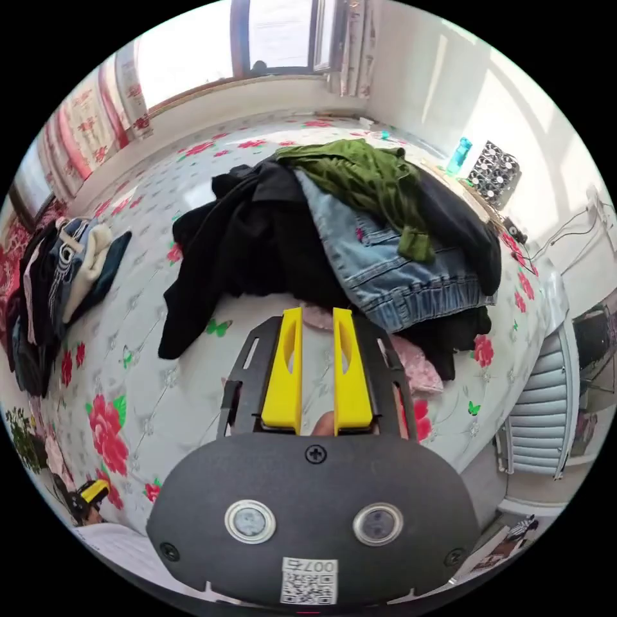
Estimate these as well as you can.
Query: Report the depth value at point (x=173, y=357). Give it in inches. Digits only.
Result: 9.3
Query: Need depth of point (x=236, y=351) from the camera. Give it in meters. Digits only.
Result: 0.246
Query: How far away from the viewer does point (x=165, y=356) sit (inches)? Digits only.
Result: 9.2
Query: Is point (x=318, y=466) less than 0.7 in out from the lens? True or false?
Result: False
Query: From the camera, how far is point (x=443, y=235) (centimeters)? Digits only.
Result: 19.5
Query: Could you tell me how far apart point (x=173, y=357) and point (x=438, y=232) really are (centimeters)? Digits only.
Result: 43.4
